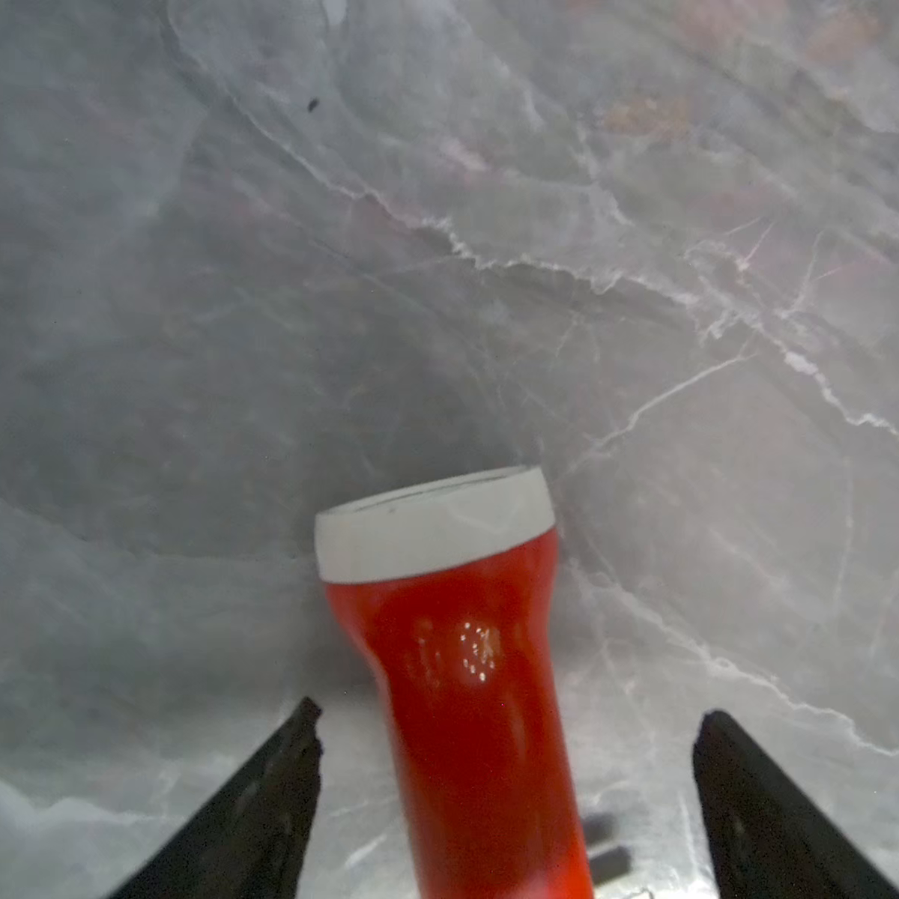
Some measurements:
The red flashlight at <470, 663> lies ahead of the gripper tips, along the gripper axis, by 0.007 m.
